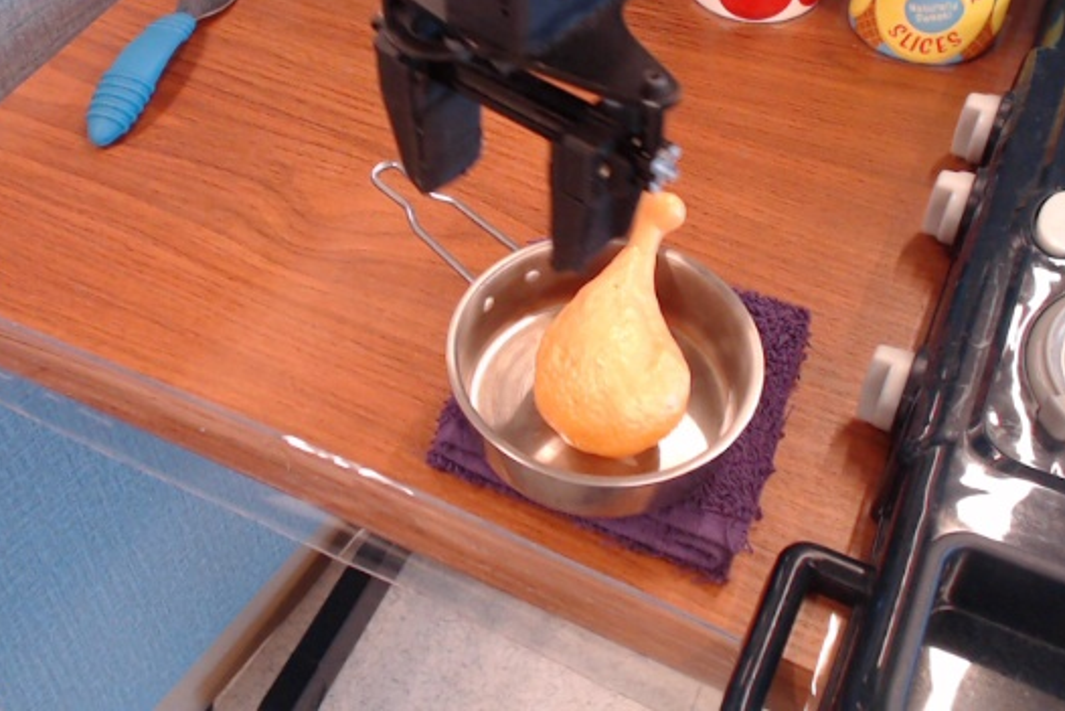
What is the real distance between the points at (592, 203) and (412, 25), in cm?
7.3
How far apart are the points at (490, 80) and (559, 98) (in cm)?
2.0
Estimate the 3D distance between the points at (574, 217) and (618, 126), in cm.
2.9
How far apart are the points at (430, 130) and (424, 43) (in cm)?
2.7
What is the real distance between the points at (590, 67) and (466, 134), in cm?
7.9
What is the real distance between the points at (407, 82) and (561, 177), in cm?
5.5
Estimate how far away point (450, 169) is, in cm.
36.8
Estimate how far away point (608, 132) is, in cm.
29.8
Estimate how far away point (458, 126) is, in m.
0.36
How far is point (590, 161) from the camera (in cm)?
29.7
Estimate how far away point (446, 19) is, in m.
0.31
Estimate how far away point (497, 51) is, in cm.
30.3
